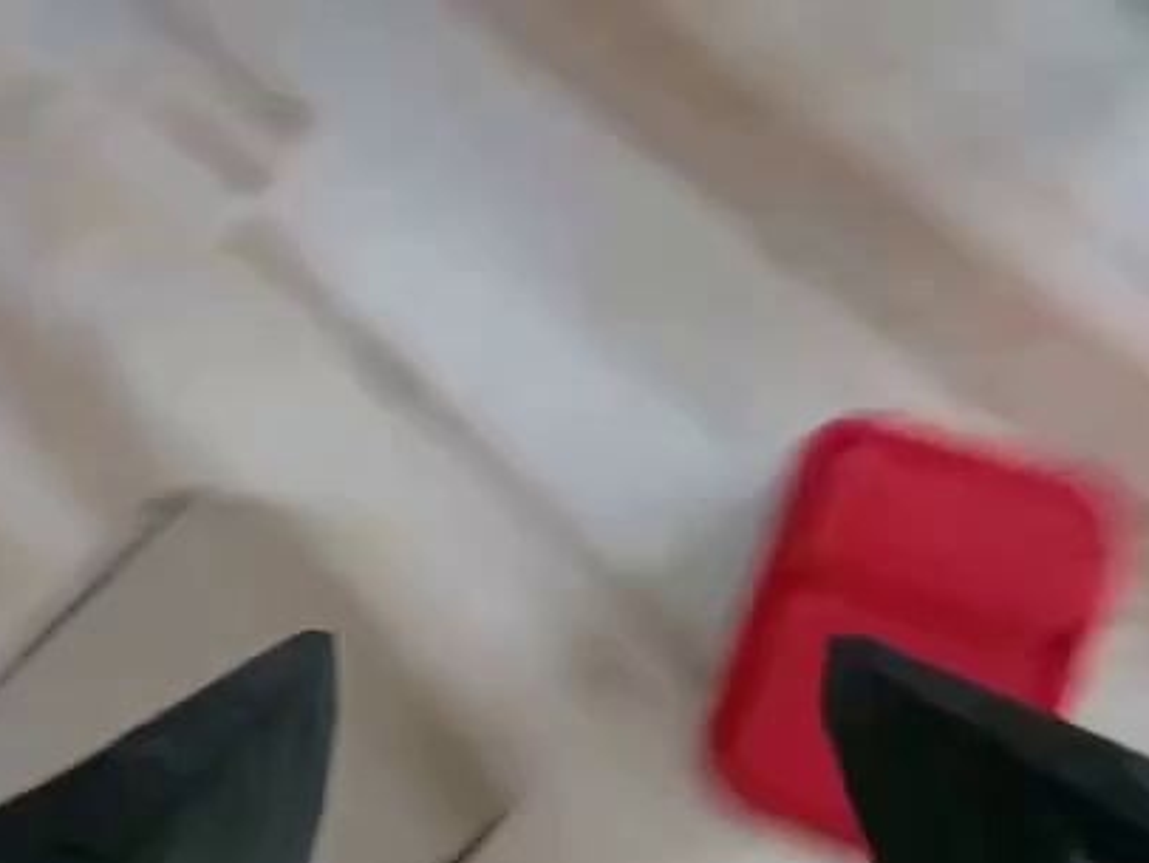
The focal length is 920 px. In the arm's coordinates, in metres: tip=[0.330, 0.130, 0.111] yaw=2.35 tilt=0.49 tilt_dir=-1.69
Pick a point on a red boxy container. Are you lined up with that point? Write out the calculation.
Red boxy container: at (943, 550)
Where the gripper would land: (699, 597)
Error right in the picture ≈ 0.044 m
Error up in the picture ≈ 0.014 m
Picture right, in the arm's axes = (cos(yaw), sin(yaw)) = (cos(2.35), sin(2.35)) = (-0.703, 0.711)
Picture up, in the arm's axes = (-sin(yaw), cos(yaw)) = (-0.711, -0.703)
Move = error right × picture right + error up × picture up = 0.044 × (-0.703, 0.711) + 0.014 × (-0.711, -0.703) = (-0.041, 0.021) m
Target = tip + move = (0.330, 0.130) + (-0.041, 0.021) = (0.289, 0.151) m
Distance to move = √((-0.041)² + 0.021²) = 0.046 m
Lined up (within 0.02 m)? 0.046 ≥ 0.02, so no
